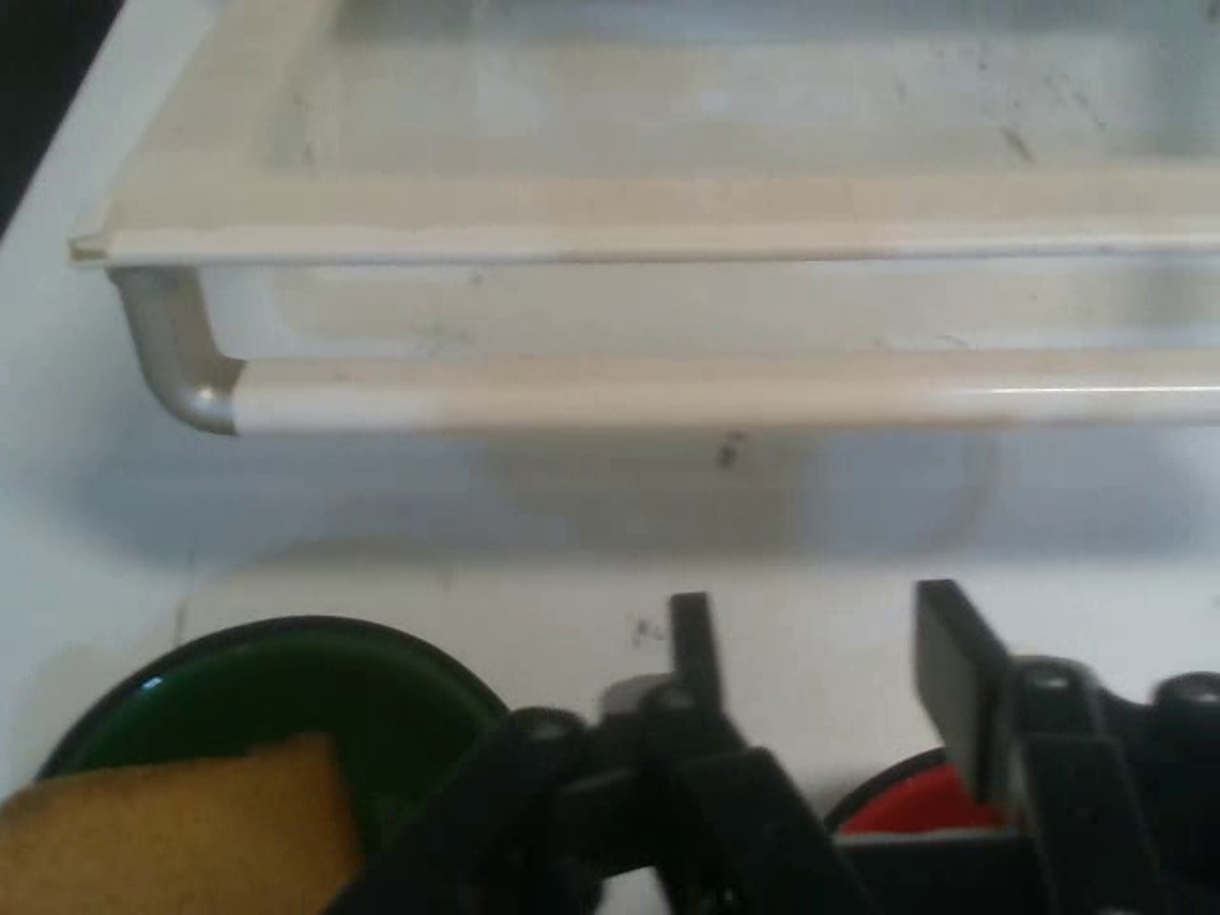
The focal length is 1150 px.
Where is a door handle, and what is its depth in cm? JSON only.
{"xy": [727, 389], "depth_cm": 27.9}
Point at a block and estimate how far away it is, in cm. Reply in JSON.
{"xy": [180, 830], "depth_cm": 31.8}
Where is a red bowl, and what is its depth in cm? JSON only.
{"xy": [889, 809], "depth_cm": 30.7}
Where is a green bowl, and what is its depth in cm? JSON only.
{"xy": [286, 679], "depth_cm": 33.9}
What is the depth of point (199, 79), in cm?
32.1
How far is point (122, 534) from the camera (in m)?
0.405
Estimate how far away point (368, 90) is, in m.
0.457
